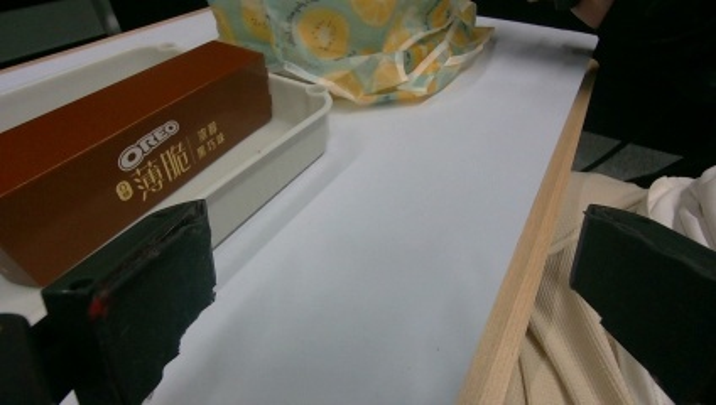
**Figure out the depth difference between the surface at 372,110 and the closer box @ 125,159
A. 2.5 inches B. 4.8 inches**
B

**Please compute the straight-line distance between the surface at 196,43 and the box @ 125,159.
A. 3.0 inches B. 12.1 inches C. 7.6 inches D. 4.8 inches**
B

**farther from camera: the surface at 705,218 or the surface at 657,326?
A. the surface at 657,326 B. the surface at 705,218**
B

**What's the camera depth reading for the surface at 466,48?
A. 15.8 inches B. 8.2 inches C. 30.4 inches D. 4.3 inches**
A

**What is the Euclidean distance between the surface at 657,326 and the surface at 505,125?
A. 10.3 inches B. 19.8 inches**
A

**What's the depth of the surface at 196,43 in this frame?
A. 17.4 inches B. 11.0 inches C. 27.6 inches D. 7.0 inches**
A

